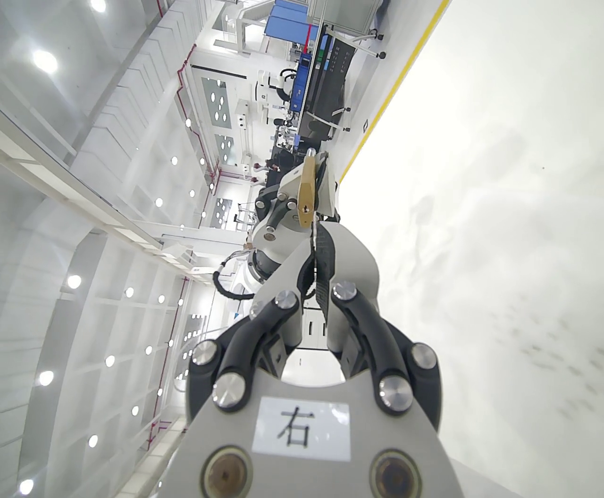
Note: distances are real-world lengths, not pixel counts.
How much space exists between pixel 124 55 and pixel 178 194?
117.63 inches

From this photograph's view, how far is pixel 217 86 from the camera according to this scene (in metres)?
5.66

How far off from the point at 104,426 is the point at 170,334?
7.611ft

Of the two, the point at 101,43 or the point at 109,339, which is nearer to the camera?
the point at 101,43

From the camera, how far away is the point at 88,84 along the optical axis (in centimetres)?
301.4

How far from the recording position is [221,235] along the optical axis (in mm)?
4889

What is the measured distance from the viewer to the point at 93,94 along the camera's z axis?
3.12 meters

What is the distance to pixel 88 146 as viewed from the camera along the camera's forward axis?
289.4 centimetres

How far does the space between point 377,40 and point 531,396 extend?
339.1 cm

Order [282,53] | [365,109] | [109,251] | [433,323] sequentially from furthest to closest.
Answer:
[282,53], [109,251], [365,109], [433,323]

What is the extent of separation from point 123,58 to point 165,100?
90.7 cm

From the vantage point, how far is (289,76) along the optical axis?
359.1 centimetres

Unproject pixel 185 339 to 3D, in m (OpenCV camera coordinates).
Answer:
(-3.279, 2.875, 5.854)

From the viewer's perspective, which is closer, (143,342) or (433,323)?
(433,323)

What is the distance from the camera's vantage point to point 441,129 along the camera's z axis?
31.7 cm

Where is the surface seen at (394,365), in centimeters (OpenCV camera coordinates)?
(2.8, 4.2, 7.0)

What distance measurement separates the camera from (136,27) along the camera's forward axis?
140.16 inches

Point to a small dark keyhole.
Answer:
[306, 208]
